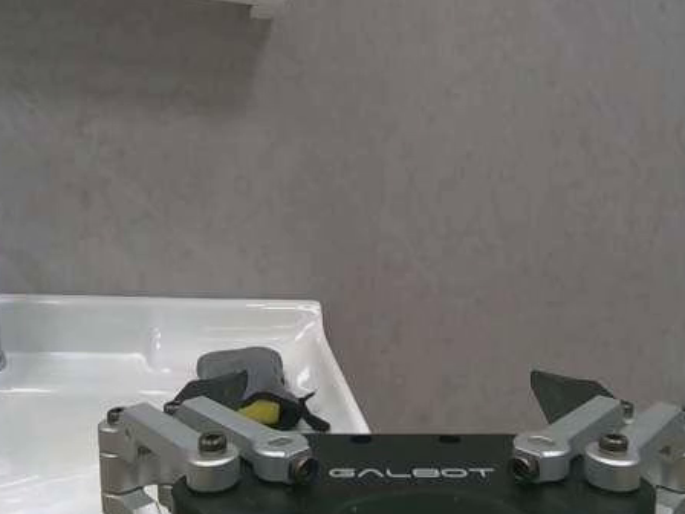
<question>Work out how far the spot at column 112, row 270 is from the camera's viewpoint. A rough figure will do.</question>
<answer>777 mm</answer>
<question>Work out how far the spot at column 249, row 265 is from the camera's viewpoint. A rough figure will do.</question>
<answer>814 mm</answer>
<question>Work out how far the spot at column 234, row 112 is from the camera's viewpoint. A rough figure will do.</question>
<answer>763 mm</answer>
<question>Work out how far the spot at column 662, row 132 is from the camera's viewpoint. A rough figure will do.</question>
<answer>901 mm</answer>
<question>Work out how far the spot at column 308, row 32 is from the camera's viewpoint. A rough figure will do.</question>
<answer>759 mm</answer>
